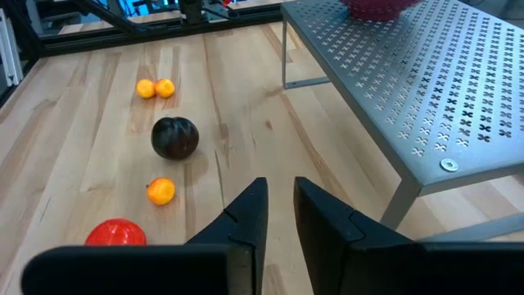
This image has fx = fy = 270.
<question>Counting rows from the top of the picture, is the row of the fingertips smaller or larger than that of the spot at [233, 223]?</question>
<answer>smaller</answer>
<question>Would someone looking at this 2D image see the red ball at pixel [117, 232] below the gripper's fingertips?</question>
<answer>yes</answer>
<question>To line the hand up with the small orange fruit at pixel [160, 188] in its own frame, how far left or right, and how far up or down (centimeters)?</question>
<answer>12.4 to the left, 9.5 down</answer>
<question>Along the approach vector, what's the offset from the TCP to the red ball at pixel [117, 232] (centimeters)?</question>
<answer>10.7</answer>
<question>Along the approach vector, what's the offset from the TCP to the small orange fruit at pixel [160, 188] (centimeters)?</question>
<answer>17.0</answer>
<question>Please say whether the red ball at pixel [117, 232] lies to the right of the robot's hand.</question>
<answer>no</answer>
